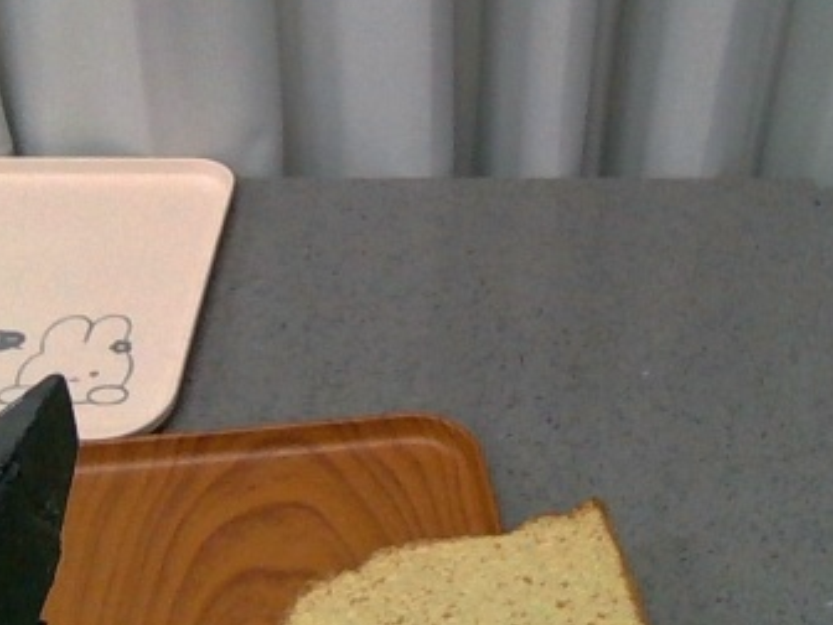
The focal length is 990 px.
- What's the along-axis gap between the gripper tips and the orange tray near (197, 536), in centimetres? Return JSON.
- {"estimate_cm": 21.9}
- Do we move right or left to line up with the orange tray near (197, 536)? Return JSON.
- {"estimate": "left"}
